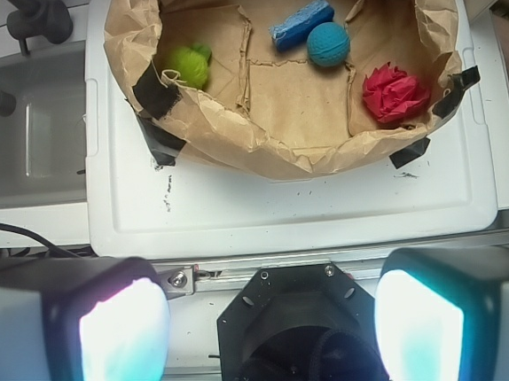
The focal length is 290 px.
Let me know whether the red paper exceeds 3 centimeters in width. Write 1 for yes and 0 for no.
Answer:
1
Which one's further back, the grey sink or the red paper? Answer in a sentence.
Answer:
The grey sink, it's more distant.
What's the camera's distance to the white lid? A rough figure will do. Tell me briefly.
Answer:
About 29 centimeters.
